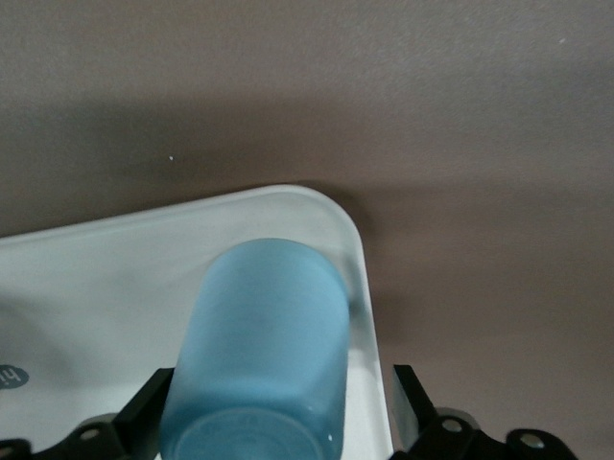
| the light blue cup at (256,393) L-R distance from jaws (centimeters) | 0.5 to the left |
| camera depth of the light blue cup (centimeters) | 10.5 |
